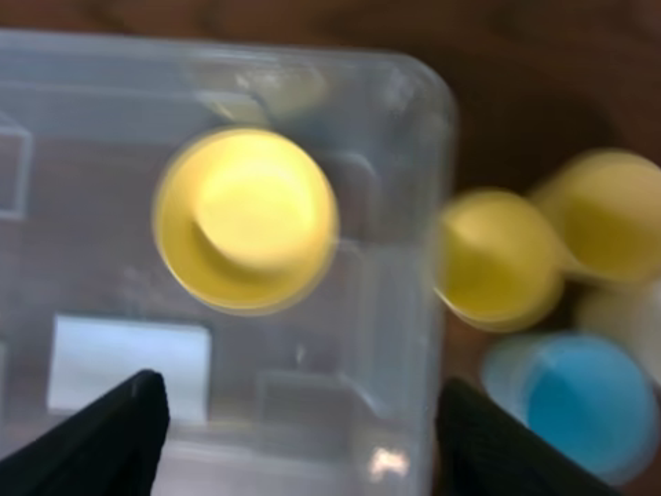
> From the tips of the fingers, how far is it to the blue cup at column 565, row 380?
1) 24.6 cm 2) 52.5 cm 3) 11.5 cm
1
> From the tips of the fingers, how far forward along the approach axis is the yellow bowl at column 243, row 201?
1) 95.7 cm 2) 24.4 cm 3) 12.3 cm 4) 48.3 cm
2
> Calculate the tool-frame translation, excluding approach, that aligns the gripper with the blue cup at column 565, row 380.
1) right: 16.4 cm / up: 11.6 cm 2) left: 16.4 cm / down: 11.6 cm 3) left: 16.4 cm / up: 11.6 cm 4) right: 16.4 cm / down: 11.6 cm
4
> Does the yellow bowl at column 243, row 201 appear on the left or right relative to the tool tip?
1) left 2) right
1
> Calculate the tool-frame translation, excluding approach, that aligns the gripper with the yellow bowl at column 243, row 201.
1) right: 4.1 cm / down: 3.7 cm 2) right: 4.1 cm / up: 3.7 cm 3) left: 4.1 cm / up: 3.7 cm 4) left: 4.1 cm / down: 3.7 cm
4
